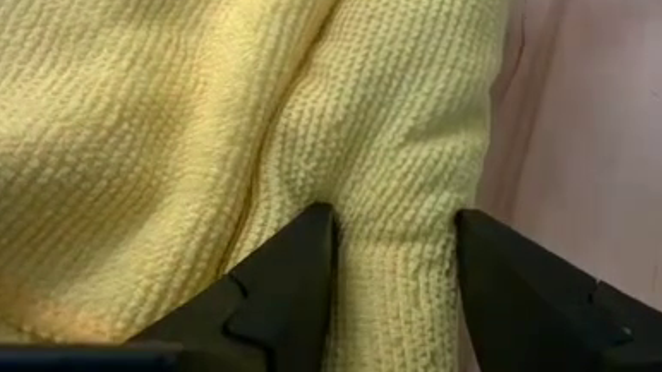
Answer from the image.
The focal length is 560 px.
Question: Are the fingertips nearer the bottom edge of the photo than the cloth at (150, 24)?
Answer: Yes.

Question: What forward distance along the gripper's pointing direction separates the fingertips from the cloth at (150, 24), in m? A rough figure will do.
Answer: 0.02 m forward.

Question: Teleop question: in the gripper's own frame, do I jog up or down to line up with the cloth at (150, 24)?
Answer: Go up.

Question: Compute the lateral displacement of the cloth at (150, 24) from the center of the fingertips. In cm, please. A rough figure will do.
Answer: I'd say 5 cm left.

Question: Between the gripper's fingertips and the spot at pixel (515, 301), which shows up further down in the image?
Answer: The spot at pixel (515, 301) is further down in the image.

